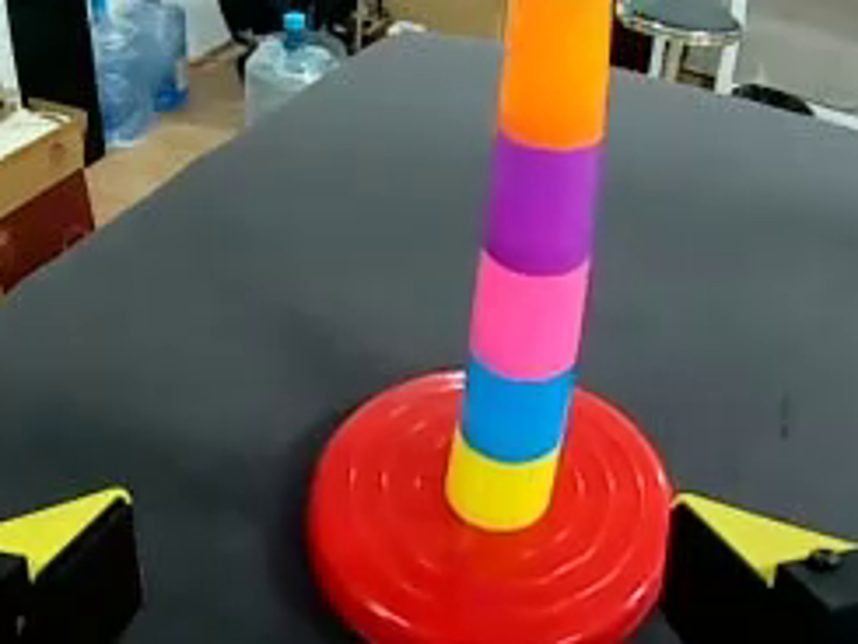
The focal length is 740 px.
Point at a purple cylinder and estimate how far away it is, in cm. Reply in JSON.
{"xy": [541, 187], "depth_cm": 23.1}
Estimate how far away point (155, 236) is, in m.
0.526
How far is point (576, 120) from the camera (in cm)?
22.3
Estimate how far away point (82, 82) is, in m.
2.150
